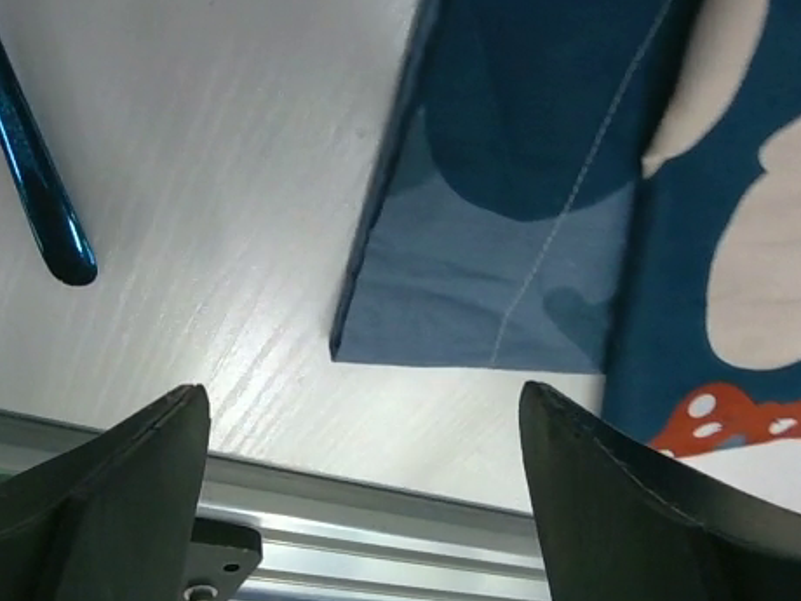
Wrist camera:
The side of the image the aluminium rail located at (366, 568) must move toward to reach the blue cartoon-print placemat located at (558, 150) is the right.
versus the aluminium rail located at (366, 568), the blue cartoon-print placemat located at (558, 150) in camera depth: closer
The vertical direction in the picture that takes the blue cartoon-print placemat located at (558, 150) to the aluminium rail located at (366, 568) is down.
